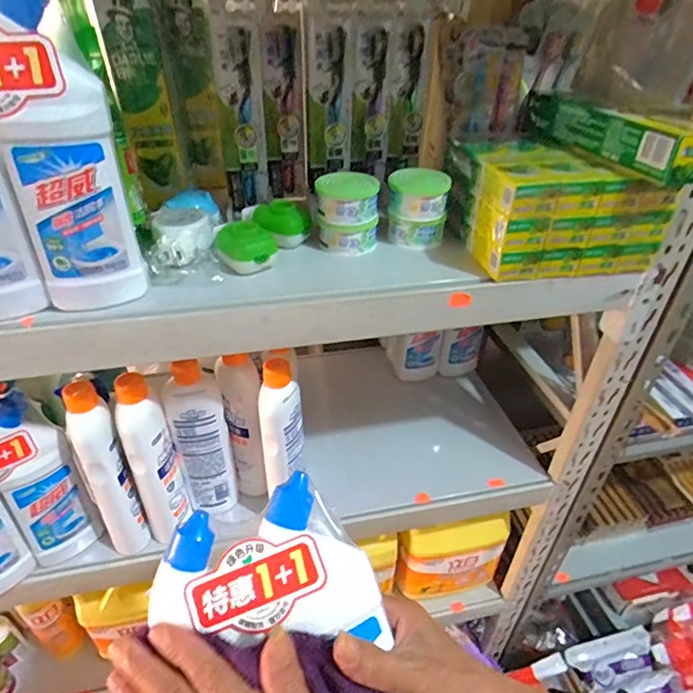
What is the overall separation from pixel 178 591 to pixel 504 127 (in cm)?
62.7

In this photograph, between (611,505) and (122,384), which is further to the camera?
(611,505)

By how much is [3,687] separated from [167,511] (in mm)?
503

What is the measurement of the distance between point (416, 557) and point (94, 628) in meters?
0.537

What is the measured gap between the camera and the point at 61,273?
420mm

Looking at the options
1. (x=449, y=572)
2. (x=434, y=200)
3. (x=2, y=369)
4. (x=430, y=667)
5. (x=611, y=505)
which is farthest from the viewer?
(x=611, y=505)

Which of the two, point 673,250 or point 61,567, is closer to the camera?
point 673,250

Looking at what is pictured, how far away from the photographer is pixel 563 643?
1220 millimetres

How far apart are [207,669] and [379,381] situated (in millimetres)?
679

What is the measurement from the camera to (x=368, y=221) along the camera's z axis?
527 mm

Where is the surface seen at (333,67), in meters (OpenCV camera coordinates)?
(-0.014, -0.312, 0.549)

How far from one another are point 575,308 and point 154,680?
1.713 feet

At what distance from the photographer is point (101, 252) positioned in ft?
1.378

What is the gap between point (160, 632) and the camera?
0.323m

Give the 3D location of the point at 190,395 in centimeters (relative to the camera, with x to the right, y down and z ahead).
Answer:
(-18.1, 5.7, 56.7)

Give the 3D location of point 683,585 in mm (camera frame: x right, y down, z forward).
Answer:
(854, 606, 1246)

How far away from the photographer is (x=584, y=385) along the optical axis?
25.91 inches

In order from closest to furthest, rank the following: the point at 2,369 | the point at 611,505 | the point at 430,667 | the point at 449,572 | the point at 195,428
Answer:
the point at 430,667
the point at 2,369
the point at 195,428
the point at 449,572
the point at 611,505

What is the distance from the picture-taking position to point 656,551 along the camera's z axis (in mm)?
1073

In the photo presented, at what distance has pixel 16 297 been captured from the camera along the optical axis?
42.4 cm

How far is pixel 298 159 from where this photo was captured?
64.2cm

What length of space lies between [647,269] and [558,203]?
0.157 meters

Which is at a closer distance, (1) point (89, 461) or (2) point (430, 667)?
(2) point (430, 667)
